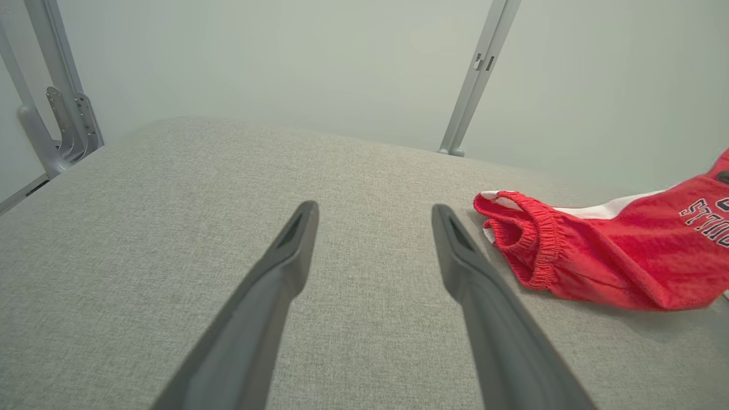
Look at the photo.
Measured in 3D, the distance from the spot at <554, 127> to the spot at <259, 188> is 32.3 inches.
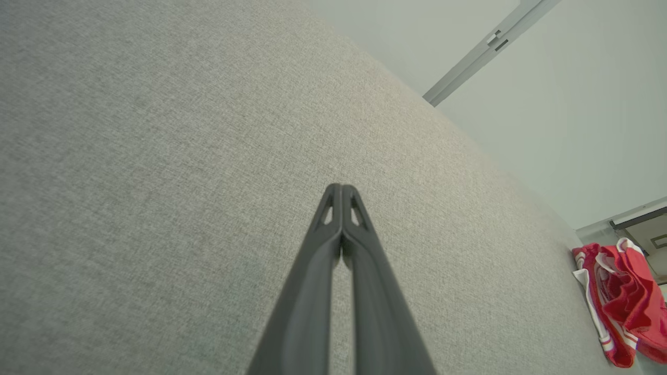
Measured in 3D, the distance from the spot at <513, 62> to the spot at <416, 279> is 27.5 inches.
